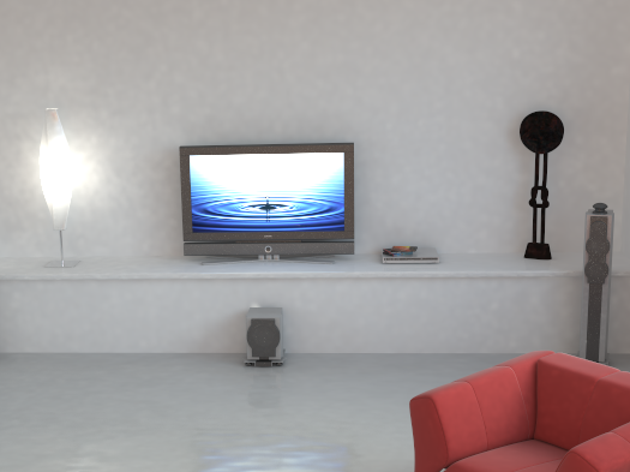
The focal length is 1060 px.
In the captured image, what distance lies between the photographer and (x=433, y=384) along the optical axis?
24.5 ft

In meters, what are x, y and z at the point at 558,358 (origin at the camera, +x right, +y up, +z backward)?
(1.26, -0.64, -5.64)

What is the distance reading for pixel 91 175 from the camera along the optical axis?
8.60m

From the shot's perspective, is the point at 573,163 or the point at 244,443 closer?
the point at 244,443

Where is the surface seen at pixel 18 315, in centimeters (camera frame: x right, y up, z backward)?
(-233, -62, -822)

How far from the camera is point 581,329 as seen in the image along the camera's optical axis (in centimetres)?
779

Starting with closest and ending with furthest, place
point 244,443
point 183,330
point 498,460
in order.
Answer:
point 498,460
point 244,443
point 183,330

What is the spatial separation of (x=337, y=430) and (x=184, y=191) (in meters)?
2.61

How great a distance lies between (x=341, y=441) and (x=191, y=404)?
1.19 meters

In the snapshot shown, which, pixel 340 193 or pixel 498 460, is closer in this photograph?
pixel 498 460

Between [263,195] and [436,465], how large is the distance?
3.55m

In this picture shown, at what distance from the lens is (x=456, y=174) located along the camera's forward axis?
8517 millimetres

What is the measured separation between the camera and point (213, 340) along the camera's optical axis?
8219mm

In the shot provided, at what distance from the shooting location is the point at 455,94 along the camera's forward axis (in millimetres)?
8392

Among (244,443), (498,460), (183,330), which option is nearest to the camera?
(498,460)

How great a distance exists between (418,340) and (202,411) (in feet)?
6.48

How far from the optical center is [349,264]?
8.27 m

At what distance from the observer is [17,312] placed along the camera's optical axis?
822 cm

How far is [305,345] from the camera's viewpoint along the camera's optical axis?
323 inches

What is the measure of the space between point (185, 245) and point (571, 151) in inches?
122

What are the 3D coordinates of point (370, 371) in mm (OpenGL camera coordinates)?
(399, -987, -7755)

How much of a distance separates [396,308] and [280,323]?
923mm

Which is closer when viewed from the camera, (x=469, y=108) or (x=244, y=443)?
(x=244, y=443)
